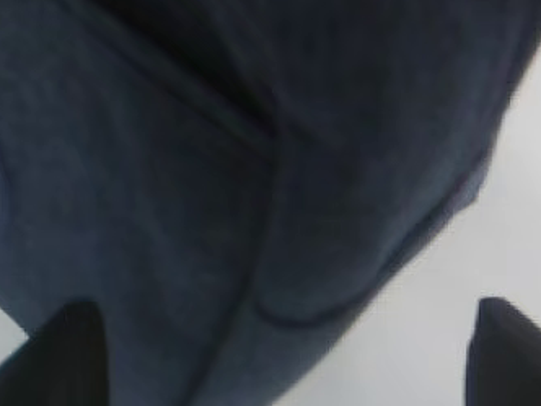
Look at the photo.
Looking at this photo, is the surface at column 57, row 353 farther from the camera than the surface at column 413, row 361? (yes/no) no
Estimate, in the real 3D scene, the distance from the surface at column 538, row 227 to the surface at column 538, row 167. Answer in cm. 2cm
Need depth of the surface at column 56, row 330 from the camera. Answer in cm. 11cm
